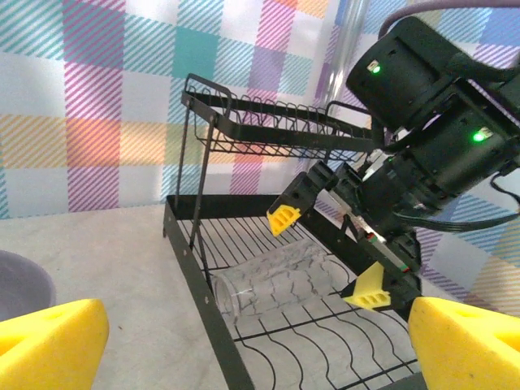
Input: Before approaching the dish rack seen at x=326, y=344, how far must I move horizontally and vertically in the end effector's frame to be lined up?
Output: Right: 91mm, then down: 278mm.
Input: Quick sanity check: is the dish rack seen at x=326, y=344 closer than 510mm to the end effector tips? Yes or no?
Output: Yes.
